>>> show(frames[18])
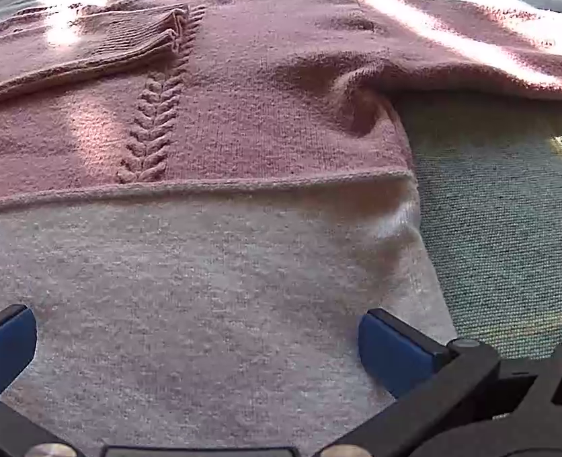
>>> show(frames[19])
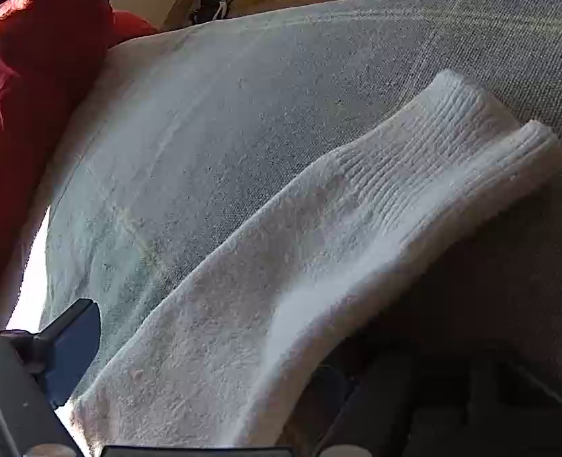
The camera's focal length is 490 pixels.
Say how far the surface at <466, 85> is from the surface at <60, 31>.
~58.0 centimeters
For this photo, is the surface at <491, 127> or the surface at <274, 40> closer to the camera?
the surface at <491, 127>
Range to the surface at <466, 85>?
~13.5 centimeters
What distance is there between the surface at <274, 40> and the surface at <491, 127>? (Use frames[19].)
~17.8 centimeters
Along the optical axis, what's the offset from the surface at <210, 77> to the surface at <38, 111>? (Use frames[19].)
~26.6 centimeters
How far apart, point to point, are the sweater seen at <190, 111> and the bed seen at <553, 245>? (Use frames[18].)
~17.5 centimeters
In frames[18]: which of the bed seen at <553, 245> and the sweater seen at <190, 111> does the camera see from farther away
the sweater
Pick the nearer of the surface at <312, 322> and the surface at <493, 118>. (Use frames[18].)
the surface at <312, 322>
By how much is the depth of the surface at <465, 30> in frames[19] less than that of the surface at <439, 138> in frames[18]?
6.3 centimeters
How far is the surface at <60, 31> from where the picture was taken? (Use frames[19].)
~56.1 centimeters
